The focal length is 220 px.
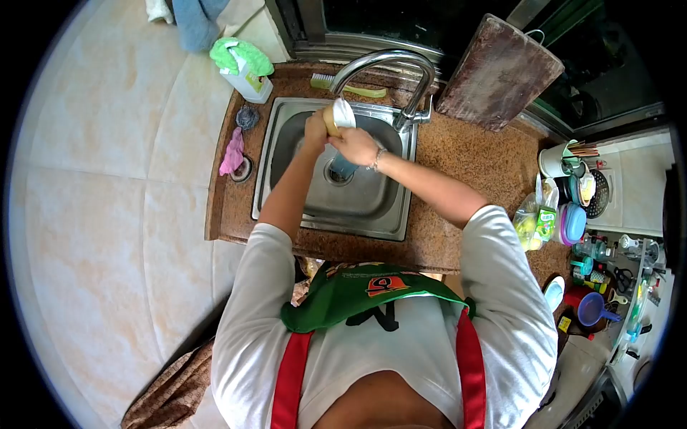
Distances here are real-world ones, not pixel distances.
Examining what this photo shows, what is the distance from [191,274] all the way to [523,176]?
1.112 m

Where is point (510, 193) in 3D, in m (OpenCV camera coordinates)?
(0.556, -0.081, 0.582)

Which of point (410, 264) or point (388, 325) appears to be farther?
point (410, 264)

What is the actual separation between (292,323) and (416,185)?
28.2 centimetres

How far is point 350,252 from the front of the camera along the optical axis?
0.608 m

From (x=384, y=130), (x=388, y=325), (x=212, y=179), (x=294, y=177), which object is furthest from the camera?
(x=384, y=130)

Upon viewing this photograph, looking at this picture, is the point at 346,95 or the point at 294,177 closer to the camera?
the point at 294,177

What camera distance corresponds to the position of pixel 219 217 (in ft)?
1.981

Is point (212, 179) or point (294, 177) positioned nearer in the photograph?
point (294, 177)

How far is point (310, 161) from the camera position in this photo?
428 mm

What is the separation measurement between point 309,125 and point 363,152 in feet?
0.486

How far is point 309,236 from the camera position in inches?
24.11

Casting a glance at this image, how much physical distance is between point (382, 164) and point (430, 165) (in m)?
0.284

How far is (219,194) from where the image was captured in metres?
0.589

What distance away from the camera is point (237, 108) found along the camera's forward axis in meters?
0.559

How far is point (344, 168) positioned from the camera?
0.795 metres

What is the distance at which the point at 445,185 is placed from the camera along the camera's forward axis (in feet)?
1.082

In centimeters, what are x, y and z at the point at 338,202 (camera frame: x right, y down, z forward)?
(-2.8, -6.0, 82.6)

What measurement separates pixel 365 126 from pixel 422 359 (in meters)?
0.649

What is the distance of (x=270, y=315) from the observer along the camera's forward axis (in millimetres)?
232

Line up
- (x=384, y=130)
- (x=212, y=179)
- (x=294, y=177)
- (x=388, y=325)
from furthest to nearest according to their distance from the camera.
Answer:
(x=384, y=130)
(x=212, y=179)
(x=294, y=177)
(x=388, y=325)

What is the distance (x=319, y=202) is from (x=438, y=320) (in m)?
0.665

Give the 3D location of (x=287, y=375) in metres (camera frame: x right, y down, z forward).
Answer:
(-0.053, 0.144, 0.156)
